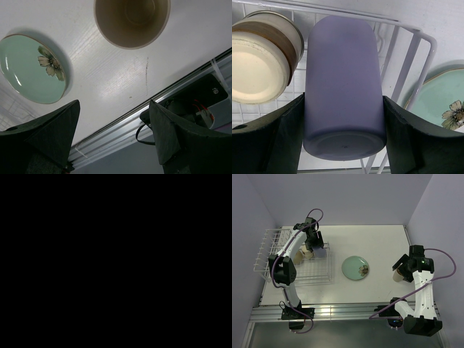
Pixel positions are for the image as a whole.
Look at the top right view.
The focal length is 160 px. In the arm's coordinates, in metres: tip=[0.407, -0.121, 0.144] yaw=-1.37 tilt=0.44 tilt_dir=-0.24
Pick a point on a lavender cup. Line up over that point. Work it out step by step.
Lavender cup: pixel (344, 86)
Going straight down, the gripper lands at: (345, 98)
Error right in the image: about -0.005 m
Error up in the image: about 0.027 m
Image right, in the arm's axes = (cos(yaw), sin(yaw)) = (cos(-1.37), sin(-1.37)) = (0.199, -0.980)
Image up, in the arm's axes = (-sin(yaw), cos(yaw)) = (0.980, 0.199)
Move = error right * image right + error up * image up = -0.005 * (0.199, -0.980) + 0.027 * (0.980, 0.199) = (0.025, 0.010) m
New position = tip + move = (0.407, -0.121) + (0.025, 0.010) = (0.432, -0.111) m
Length of the move = sqrt(0.025^2 + 0.010^2) = 0.027 m
Lined up before the move (within 0.02 m)? 0.027 >= 0.02, so no
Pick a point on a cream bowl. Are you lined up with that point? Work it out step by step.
Cream bowl: pixel (254, 68)
Going straight down, the gripper lands at: (345, 98)
Error right in the image: about -0.071 m
Error up in the image: about 0.036 m
Image right, in the arm's axes = (cos(yaw), sin(yaw)) = (cos(-1.37), sin(-1.37)) = (0.199, -0.980)
Image up, in the arm's axes = (-sin(yaw), cos(yaw)) = (0.980, 0.199)
Move = error right * image right + error up * image up = -0.071 * (0.199, -0.980) + 0.036 * (0.980, 0.199) = (0.021, 0.077) m
New position = tip + move = (0.407, -0.121) + (0.021, 0.077) = (0.428, -0.044) m
Length of the move = sqrt(0.021^2 + 0.077^2) = 0.080 m
Lined up (within 0.02 m)? 0.080 >= 0.02, so no
